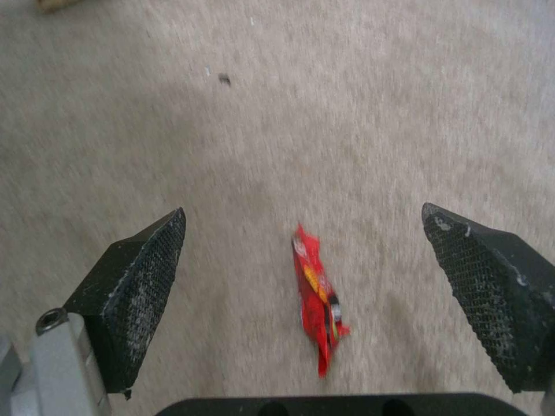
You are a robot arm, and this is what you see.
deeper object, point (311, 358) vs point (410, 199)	point (410, 199)
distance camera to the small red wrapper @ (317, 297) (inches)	7
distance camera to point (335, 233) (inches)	9
